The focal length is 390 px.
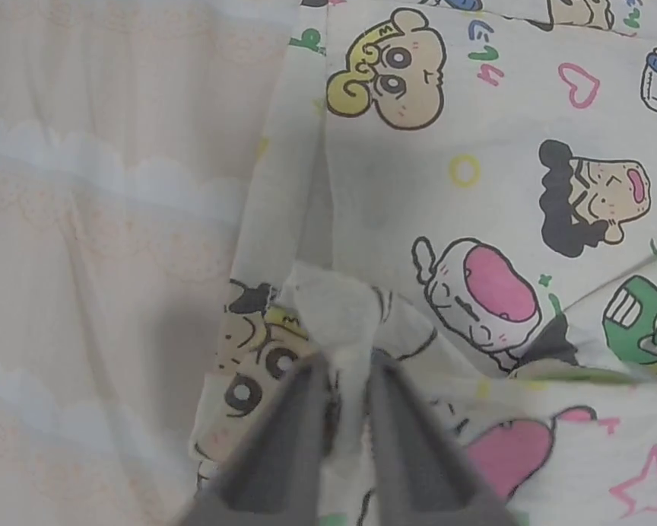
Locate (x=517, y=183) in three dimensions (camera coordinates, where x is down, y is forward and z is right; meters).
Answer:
(-0.024, 0.124, 0.064)

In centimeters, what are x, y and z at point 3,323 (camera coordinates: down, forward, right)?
(2.6, 11.4, -10.7)

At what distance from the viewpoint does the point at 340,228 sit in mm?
119

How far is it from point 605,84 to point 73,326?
221 millimetres

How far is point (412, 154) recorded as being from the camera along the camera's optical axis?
122mm

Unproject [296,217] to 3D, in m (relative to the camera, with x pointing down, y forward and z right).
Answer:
(-0.014, 0.119, -0.010)

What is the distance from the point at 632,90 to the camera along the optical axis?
0.440 feet

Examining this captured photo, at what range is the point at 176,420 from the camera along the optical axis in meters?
0.117

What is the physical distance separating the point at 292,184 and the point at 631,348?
13.5 centimetres

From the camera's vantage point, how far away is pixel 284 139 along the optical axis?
0.400 feet

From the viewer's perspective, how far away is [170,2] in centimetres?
12.5

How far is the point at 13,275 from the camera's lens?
4.52 inches

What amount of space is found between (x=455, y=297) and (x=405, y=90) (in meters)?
0.070

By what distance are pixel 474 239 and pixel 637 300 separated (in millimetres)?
73

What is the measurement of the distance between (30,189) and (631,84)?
0.804 ft

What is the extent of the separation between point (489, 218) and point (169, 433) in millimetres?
119

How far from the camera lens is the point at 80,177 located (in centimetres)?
11.9

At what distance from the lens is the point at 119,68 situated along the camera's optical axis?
0.400 feet
